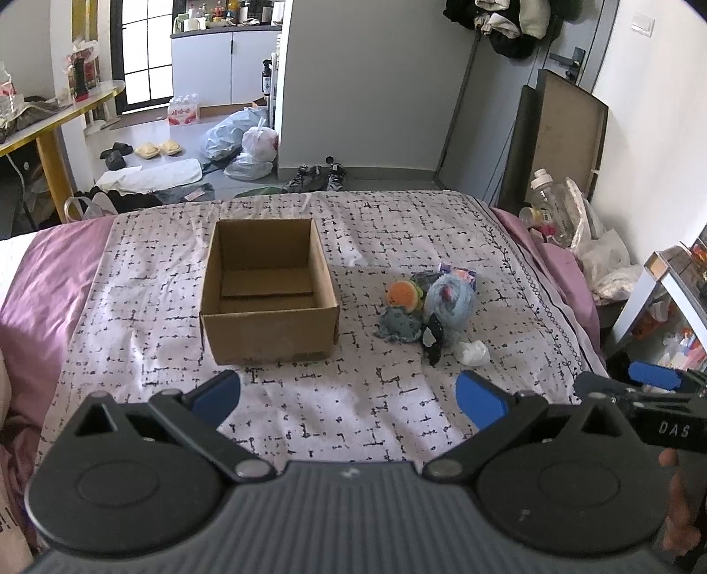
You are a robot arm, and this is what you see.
The camera depth at the box at (268, 293) is 49.1 centimetres.
From the viewpoint of this photo, point (230, 303) is 46.9 centimetres away.
From the look of it, the bed at (353, 247) is 61.1 centimetres from the camera.
Point (481, 46) lies at roughly 120.3 centimetres from the camera.
